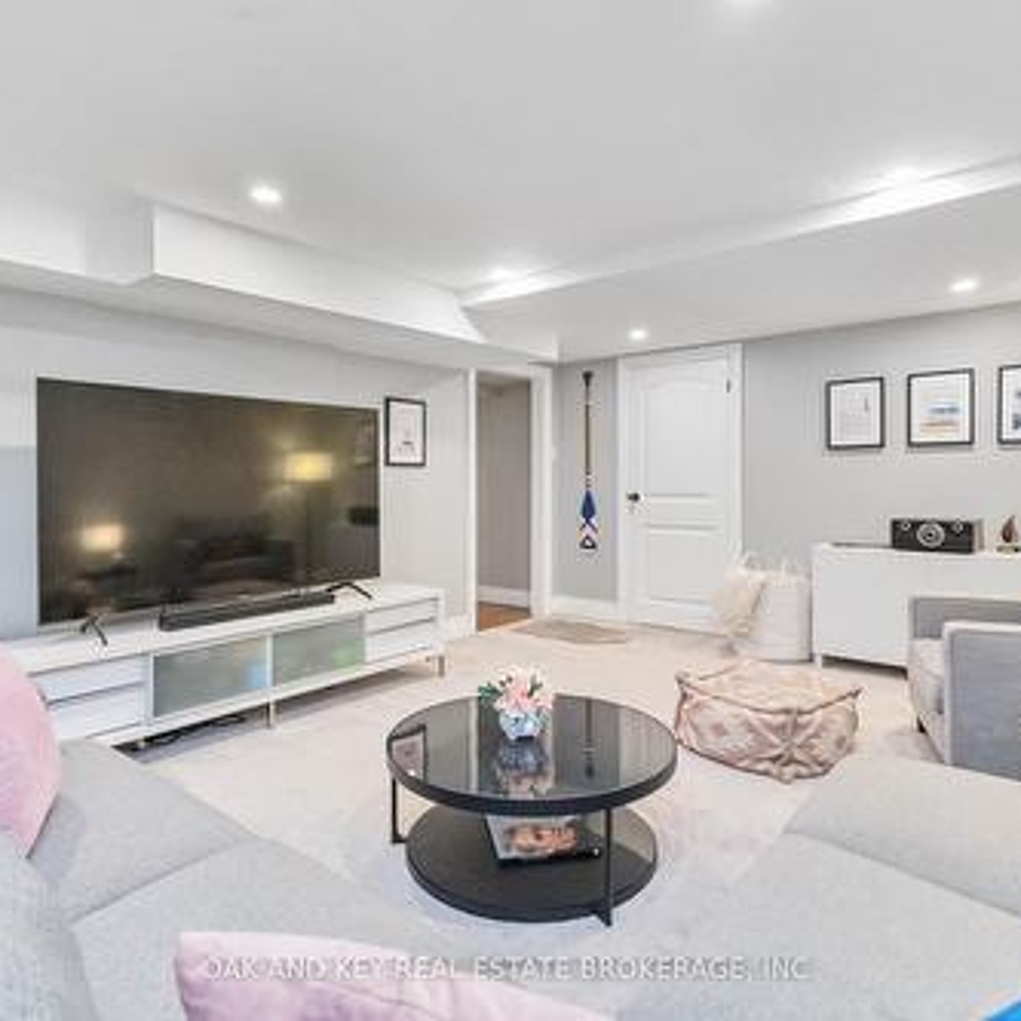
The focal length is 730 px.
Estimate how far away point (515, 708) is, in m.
2.14
